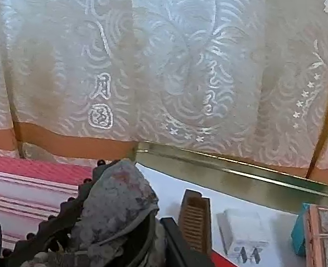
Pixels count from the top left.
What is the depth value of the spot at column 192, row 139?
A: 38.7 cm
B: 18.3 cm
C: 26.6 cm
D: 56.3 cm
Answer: A
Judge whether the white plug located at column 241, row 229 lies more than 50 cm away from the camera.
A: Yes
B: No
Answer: B
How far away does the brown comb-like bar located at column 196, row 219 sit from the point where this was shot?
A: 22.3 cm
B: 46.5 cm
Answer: A
